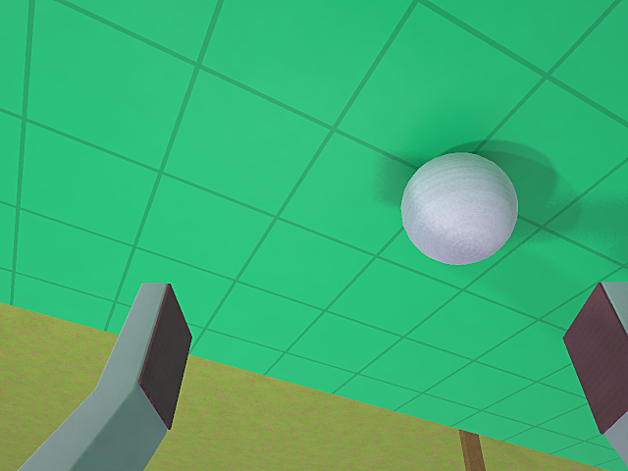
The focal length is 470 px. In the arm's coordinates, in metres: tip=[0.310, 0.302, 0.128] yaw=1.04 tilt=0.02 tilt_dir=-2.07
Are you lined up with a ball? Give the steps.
Ball: at (459, 208)
Where the gripper would land: (366, 137)
Error right in the picture ≈ 0.028 m
Error up in the picture ≈ -0.004 m
Picture right, in the arm's axes = (cos(yaw), sin(yaw)) = (cos(1.04), sin(1.04)) = (0.506, 0.862)
Picture up, in the arm's axes = (-sin(yaw), cos(yaw)) = (-0.862, 0.506)
Move = error right · picture right + error up · picture up = 0.028 · (0.506, 0.862) + (-0.004) · (-0.862, 0.506) = (0.018, 0.022) m
Goal = tip + move = (0.310, 0.302) + (0.018, 0.022) = (0.328, 0.324) m
Length of the move = √(0.018² + 0.022²) = 0.028 m
Lined up (within 0.02 m)? 0.028 ≥ 0.02, so no
